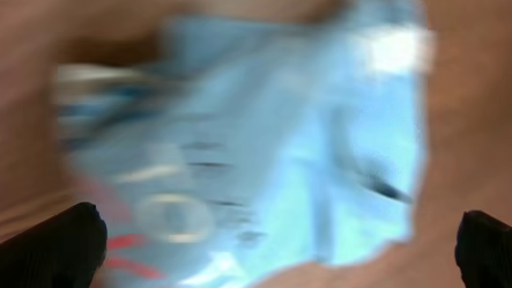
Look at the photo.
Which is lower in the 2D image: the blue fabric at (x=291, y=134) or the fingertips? the fingertips
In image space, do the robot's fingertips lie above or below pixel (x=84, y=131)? below
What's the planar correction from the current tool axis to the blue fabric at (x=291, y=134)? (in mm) right 7 mm, down 57 mm
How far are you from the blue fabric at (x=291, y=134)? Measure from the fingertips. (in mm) around 142 mm
